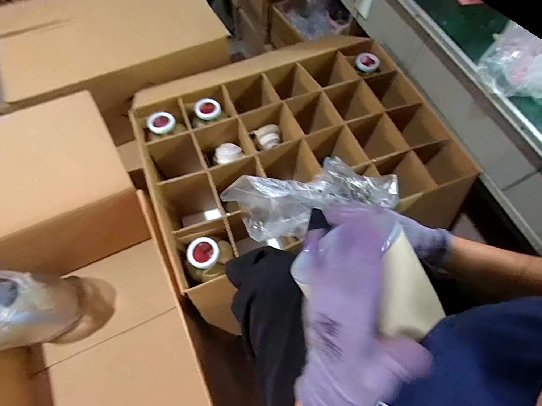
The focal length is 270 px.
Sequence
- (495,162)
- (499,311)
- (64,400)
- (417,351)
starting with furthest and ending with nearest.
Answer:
(64,400) → (495,162) → (499,311) → (417,351)

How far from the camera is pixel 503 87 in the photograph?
20.00 inches

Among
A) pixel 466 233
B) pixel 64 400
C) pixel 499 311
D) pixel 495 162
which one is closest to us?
pixel 499 311

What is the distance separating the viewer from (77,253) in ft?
2.478

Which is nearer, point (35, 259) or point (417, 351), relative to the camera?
point (417, 351)

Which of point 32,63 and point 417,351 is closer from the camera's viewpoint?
point 417,351

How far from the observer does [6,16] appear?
3.243 ft

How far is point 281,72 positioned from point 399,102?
16.52 inches

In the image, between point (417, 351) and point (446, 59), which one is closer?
point (417, 351)

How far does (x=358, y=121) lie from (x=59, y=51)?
3.905 ft

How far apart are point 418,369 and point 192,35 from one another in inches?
44.75

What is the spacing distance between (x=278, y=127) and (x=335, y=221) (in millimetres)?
387

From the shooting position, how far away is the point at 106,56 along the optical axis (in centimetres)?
109.5

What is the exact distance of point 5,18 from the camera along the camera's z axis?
0.983 metres

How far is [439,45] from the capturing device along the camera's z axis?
64.1 cm

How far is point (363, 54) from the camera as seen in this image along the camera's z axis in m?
0.791

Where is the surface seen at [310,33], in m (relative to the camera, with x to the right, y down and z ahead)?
(0.224, -0.962, 1.537)

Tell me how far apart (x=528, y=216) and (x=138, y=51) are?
4.412ft

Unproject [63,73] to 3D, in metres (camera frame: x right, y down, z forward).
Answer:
(-0.856, -0.535, 1.120)

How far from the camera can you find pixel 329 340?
218mm

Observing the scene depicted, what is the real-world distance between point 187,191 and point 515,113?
0.668 meters

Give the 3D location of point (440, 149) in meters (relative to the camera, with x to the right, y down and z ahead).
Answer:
(0.412, -0.130, 0.660)

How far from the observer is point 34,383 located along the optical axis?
0.691m
